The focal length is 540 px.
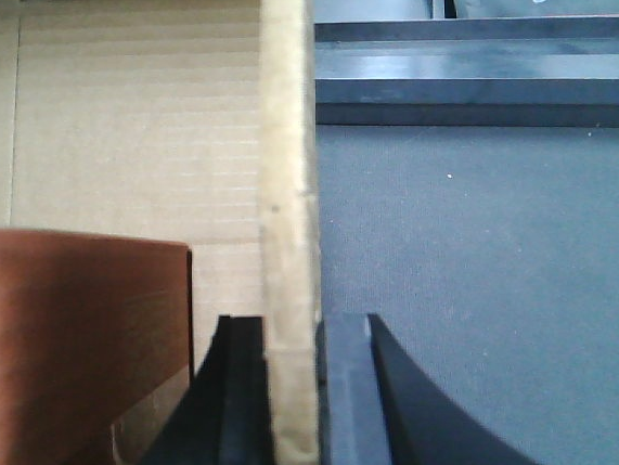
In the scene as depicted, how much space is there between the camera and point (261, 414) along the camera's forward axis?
0.274ft

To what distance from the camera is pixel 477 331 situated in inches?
21.39

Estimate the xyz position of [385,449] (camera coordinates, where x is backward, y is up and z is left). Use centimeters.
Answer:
(-7.7, -3.0, -1.1)

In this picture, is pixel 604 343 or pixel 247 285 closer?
pixel 247 285

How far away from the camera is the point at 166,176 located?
0.277 meters

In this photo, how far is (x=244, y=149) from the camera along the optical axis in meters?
0.282

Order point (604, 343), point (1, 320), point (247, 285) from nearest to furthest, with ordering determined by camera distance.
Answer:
point (1, 320) < point (247, 285) < point (604, 343)

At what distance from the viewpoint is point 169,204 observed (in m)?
0.275

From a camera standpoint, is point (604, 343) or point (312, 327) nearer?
point (312, 327)

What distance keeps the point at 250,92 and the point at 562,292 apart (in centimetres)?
42.2

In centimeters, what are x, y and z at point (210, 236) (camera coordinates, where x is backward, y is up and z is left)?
(-27.3, -0.2, 5.0)

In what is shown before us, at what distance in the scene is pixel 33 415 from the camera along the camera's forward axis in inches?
4.91

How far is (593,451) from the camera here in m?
0.477

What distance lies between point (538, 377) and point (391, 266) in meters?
0.172

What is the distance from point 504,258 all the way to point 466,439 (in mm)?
549

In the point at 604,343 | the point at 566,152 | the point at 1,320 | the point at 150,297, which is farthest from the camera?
the point at 566,152

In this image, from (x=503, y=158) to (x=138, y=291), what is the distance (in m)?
0.575

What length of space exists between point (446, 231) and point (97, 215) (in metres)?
0.425

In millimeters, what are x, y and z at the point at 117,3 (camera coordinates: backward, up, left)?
(-281, 122, 102)

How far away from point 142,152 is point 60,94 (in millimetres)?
55

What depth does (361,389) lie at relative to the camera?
0.286ft

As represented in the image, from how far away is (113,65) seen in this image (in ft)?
0.920
